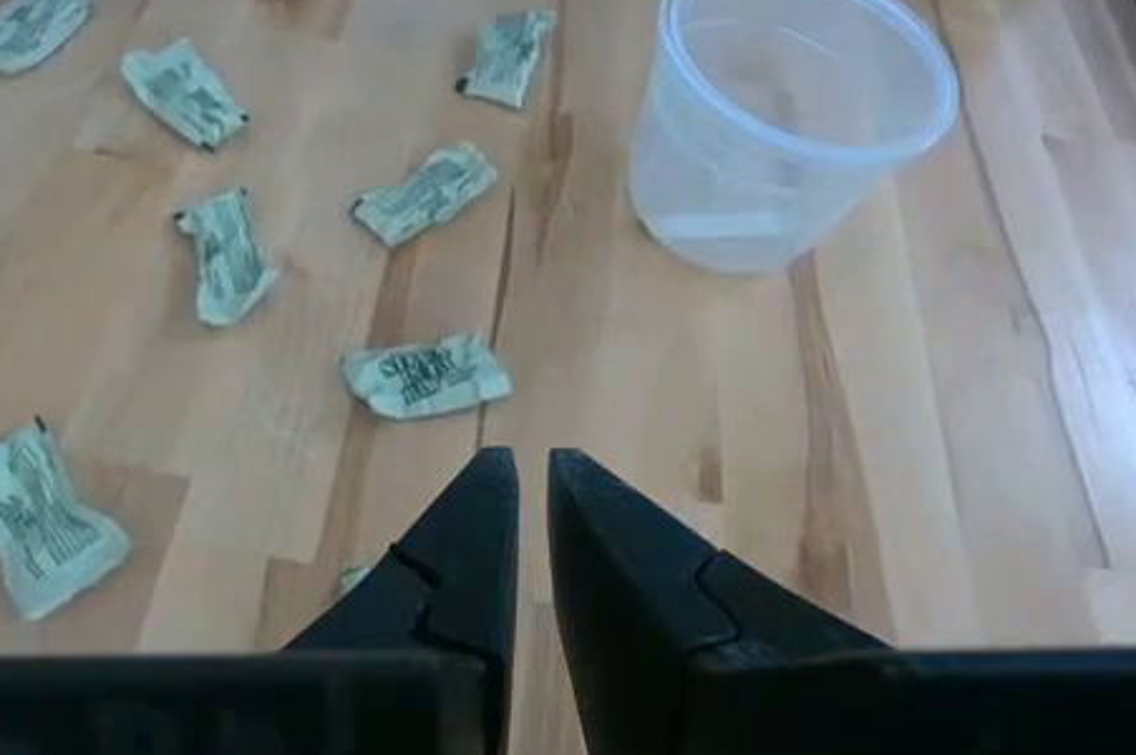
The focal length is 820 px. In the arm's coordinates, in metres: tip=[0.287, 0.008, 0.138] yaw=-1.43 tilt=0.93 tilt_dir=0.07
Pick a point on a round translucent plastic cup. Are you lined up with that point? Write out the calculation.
Round translucent plastic cup: pixel (804, 79)
Where the gripper would land if lowered vertically: (455, 698)
Gap right in the picture ~ 0.134 m
Gap up in the picture ~ 0.228 m
Picture right, in the arm's axes = (cos(yaw), sin(yaw)) = (cos(-1.43), sin(-1.43)) = (0.140, -0.990)
Picture up, in the arm's axes = (-sin(yaw), cos(yaw)) = (0.990, 0.140)
Move = gap right * picture right + gap up * picture up = 0.134 * (0.140, -0.990) + 0.228 * (0.990, 0.140) = (0.244, -0.101) m
New position = tip + move = (0.287, 0.008) + (0.244, -0.101) = (0.531, -0.093) m
Length of the move = sqrt(0.244**2 + (-0.101)**2) = 0.264 m
Lined up (within 0.02 m)? 0.264 >= 0.02, so no
